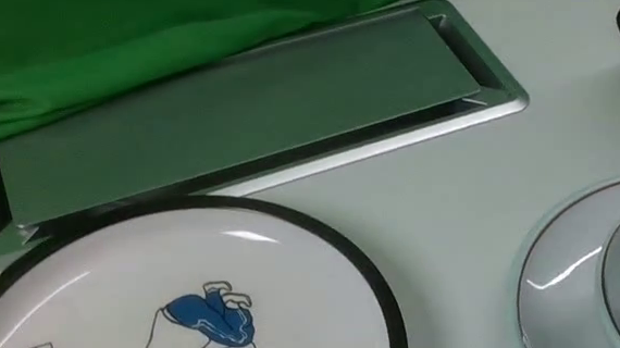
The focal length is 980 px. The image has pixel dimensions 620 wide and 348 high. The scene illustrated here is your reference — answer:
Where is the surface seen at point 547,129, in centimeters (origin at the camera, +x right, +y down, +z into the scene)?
(12.8, -2.4, 52.2)

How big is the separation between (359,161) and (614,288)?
0.557 ft

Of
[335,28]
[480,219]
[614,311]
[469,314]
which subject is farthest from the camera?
[335,28]

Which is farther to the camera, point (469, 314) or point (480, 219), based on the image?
point (480, 219)

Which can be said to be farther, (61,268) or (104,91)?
(104,91)

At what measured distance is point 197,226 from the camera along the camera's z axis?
0.463m

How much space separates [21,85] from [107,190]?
0.082 metres

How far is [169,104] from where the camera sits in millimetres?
549

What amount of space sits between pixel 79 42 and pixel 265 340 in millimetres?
220

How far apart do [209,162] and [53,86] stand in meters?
0.095

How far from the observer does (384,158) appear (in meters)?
0.514

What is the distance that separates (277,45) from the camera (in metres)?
0.583

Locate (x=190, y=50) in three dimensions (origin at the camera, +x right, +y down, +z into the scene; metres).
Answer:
(-0.065, -0.068, 0.560)

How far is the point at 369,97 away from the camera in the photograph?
1.787 feet

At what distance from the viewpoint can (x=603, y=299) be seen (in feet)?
1.215

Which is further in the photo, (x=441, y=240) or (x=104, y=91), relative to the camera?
(x=104, y=91)

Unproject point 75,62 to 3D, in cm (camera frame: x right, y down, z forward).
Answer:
(-12.5, -6.0, 55.3)

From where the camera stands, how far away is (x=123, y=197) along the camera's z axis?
1.639 feet

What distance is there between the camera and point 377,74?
1.833 feet

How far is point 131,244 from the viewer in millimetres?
460

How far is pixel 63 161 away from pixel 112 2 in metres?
0.093

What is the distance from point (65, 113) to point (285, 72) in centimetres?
11.9

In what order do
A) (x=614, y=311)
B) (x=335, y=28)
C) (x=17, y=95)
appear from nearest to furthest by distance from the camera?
(x=614, y=311)
(x=17, y=95)
(x=335, y=28)
